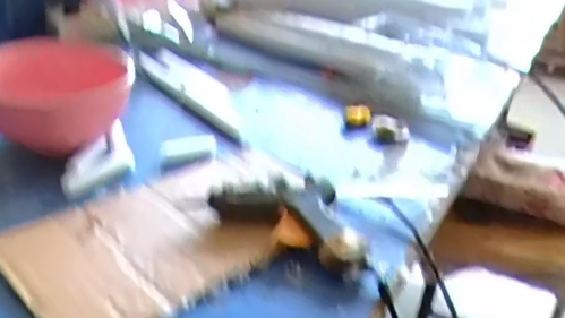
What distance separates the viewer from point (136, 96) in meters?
0.750

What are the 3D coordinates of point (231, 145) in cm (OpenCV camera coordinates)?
(-5.3, -1.4, 66.6)

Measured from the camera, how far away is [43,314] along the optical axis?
43.2 cm

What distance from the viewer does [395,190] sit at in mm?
640

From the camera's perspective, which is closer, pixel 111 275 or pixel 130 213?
pixel 111 275

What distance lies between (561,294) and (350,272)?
1.907 feet

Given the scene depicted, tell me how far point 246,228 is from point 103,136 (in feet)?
0.649

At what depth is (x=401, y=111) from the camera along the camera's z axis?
2.584 feet

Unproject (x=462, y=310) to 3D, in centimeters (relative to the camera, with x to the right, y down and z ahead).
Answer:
(38.9, 32.8, 138.4)

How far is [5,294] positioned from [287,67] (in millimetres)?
496

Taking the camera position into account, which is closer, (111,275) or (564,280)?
(111,275)

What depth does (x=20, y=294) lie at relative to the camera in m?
0.447

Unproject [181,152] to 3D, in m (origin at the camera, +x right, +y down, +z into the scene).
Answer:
(-0.100, -0.007, 0.633)

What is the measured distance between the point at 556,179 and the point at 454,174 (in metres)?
0.349

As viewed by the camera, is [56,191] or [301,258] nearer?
[301,258]

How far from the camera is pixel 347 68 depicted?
2.808 ft

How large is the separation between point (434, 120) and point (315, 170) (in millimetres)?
164

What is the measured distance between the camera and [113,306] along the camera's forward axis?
442 millimetres

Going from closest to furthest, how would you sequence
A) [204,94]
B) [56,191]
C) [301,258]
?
[301,258] < [56,191] < [204,94]

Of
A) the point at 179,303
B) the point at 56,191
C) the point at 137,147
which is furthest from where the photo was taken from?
the point at 137,147

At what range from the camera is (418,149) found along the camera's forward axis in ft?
2.284

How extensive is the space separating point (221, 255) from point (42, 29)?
0.589m

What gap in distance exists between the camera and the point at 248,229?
0.525 meters
